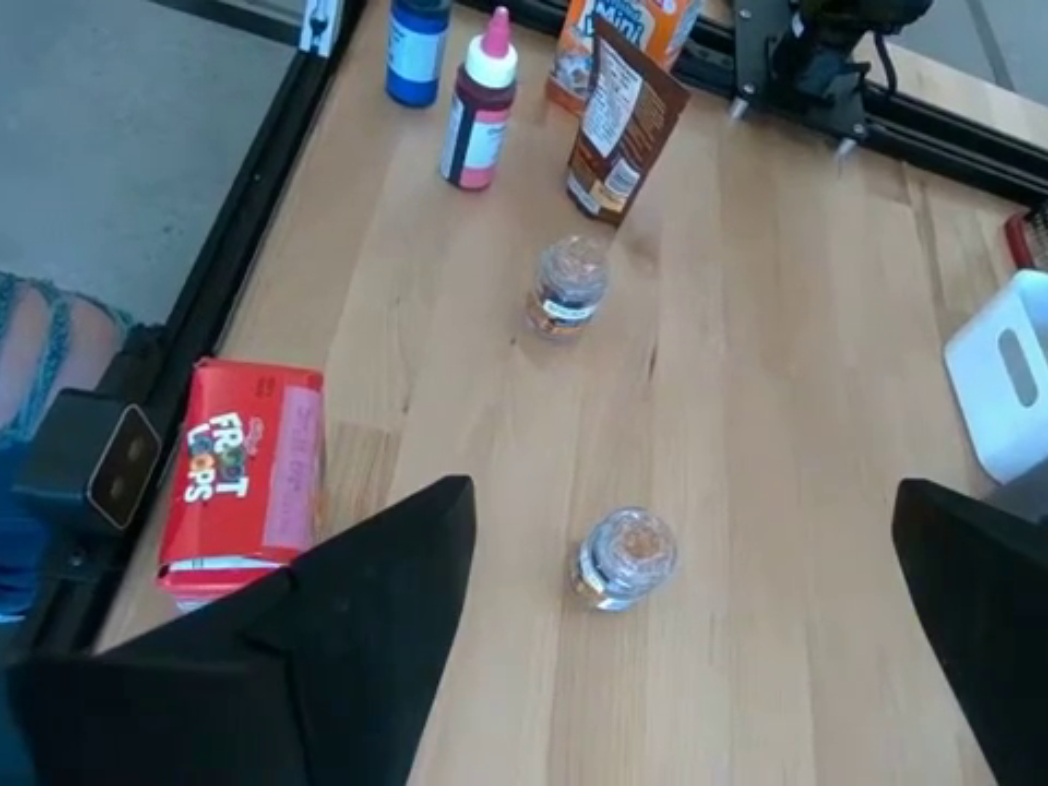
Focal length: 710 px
To drag the red cereal box near (236, 472) toward the middle of the image, which side of it do you hold, left or right?
1) right
2) left
-> 1
Where, left or right, would the red cereal box near (236, 472) be in a top-bottom flipped copy of the picture?
1) right
2) left
-> 2
